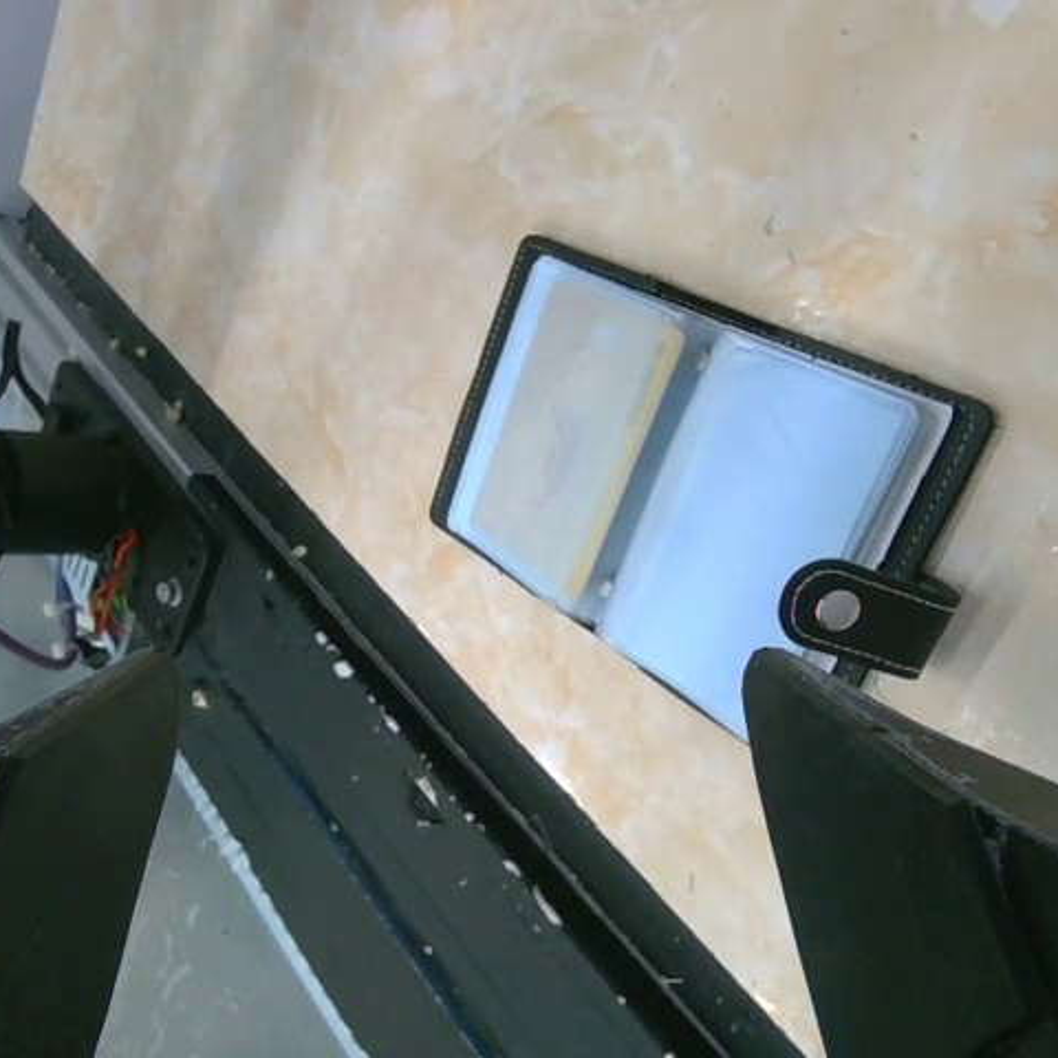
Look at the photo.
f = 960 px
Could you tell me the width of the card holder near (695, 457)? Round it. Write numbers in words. four inches
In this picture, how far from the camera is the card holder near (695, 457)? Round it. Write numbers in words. ten inches
